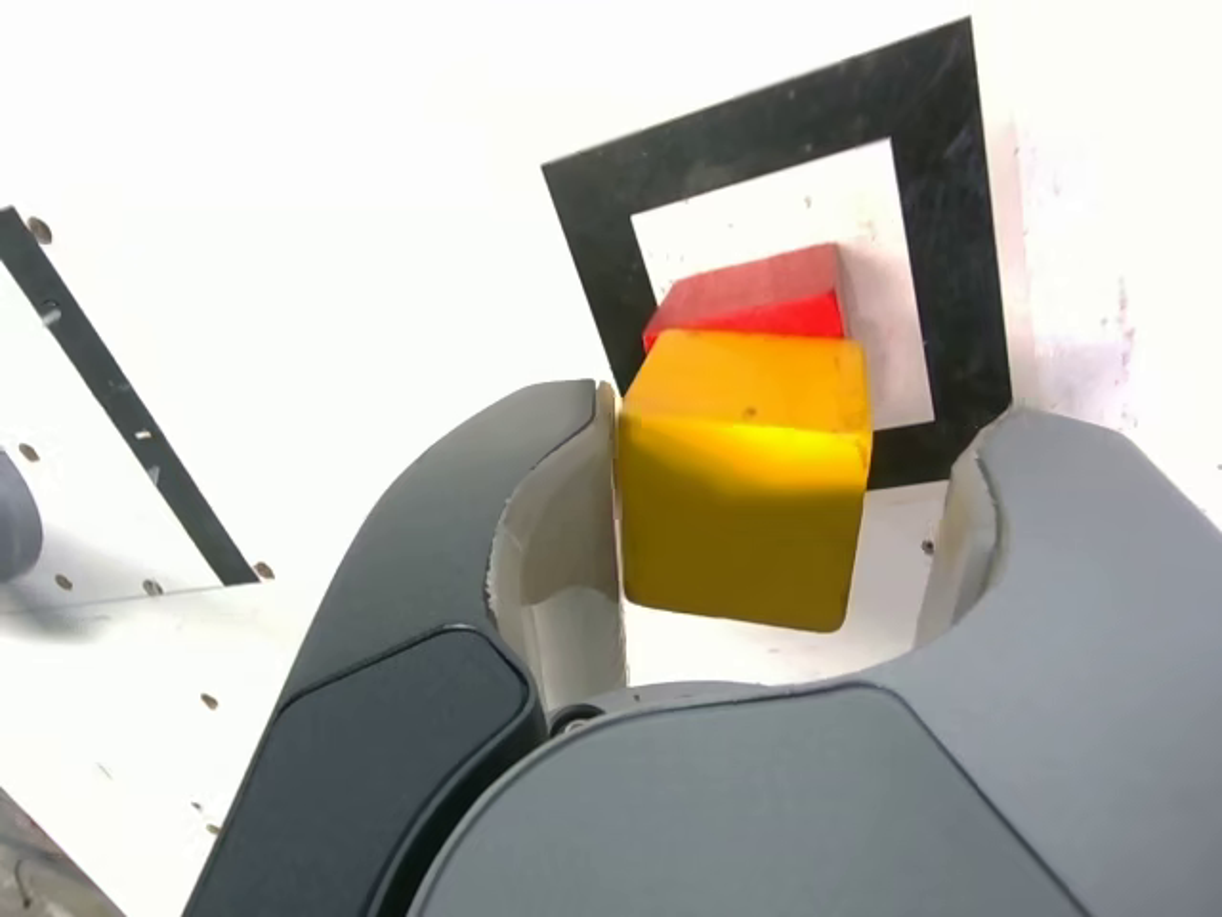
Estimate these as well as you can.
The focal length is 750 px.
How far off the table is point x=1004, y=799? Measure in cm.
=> Approximately 14.6 cm
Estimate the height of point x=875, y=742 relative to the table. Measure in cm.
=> Approximately 14.3 cm
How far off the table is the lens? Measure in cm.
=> Approximately 18.5 cm
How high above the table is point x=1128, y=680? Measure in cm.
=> Approximately 13.3 cm
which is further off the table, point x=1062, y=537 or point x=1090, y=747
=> Point x=1090, y=747
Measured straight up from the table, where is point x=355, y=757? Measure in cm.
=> Approximately 14.9 cm
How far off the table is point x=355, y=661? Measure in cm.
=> Approximately 14.0 cm
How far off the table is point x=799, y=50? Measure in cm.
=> Approximately 0.0 cm
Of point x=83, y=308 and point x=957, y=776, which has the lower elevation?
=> Point x=83, y=308
